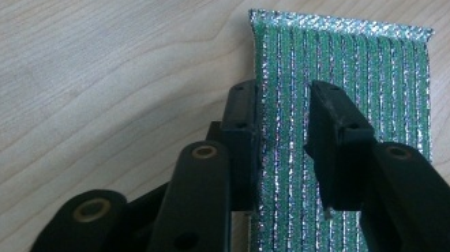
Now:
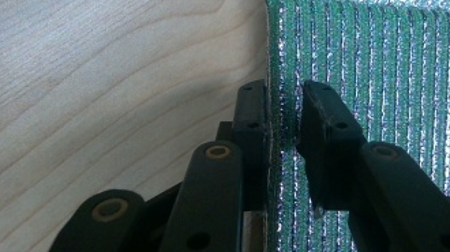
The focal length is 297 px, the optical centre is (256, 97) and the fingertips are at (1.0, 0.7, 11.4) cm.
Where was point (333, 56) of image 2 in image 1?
[310, 75]
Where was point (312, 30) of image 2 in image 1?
[292, 53]
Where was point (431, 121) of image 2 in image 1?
[403, 136]
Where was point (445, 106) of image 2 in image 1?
[415, 123]
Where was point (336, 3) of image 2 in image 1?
[312, 32]
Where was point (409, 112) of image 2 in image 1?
[381, 127]
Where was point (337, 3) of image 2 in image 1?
[314, 32]
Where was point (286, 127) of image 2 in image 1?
[269, 134]
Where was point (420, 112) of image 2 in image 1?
[392, 127]
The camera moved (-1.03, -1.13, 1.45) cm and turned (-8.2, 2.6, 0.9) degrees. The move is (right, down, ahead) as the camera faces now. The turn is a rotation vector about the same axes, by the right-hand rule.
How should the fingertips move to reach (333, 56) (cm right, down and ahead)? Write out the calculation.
Same point in image 1: (310, 75)
Lens distortion: small
Corrected for the turn = (310, 75) rotated by (8.2, -2.6, -0.9) degrees = (296, 31)
Parallax in x = 296 − 333 = -37 px
Pixels from centre = 296 − 256 = 40 px
Depth = (focal length × move right − pixels from centre × move ahead) ÷ parallax = (297 × (-1.03) − 40 × 1.45) ÷ (-37) = (-305.91 − 58) ÷ (-37) = -363.91 ÷ (-37) = 9.8 cm
Right of the camera = (x − centre x) × depth ÷ focal length = (333 − 256) × 9.8 ÷ 297 = 2.5 cm
Down from the camera = (y − centre y) × depth ÷ focal length = (56 − 97) × 9.8 ÷ 297 = -1.4 cm
Offset = (right, down, depth) − fingertips = (2.5, -1.4, 9.8) − (1.0, 0.7, 11.4) = (1.5, -2.1, -1.6) cm
Would closing now pinch that exact spot? no
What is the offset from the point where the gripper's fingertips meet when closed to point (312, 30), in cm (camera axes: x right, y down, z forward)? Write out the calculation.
Same point in image 1: (292, 53)
Lens distortion: small
Corrected for the turn = (292, 53) rotated by (8.2, -2.6, -0.9) degrees = (278, 8)
Parallax in x = 278 − 312 = -34 px
Pixels from centre = 278 − 256 = 22 px
Depth = (focal length × move right − pixels from centre × move ahead) ÷ parallax = (297 × (-1.03) − 22 × 1.45) ÷ (-34) = (-305.91 − 31.9) ÷ (-34) = -337.81 ÷ (-34) = 9.9 cm
Right of the camera = (x − centre x) × depth ÷ focal length = (312 − 256) × 9.9 ÷ 297 = 1.9 cm
Down from the camera = (y − centre y) × depth ÷ focal length = (30 − 97) × 9.9 ÷ 297 = -2.2 cm
Offset = (right, down, depth) − fingertips = (1.9, -2.2, 9.9) − (1.0, 0.7, 11.4) = (0.9, -2.9, -1.5) cm
Would closing now pinch that exact spot? no
